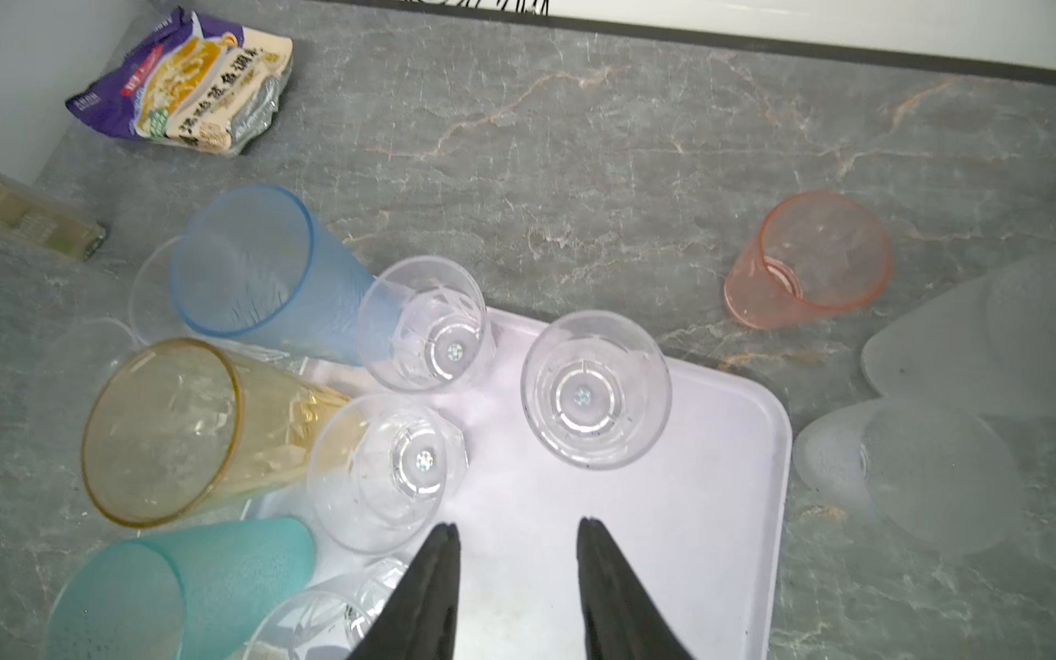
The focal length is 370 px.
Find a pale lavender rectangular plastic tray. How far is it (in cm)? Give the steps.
Position in the image: (691, 510)
Edges: (461, 484), (786, 484)
Apparent span = 786 - 461 = 325 px
Physical span ≈ 23.2 cm
Distance = focal length * physical span / apparent span = 370 * 23.2 / 325 = 26.4 cm
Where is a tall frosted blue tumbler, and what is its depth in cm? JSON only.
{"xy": [174, 594], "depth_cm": 18.4}
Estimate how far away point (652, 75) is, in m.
0.365
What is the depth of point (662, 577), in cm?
25.9
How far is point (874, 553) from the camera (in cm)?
25.0
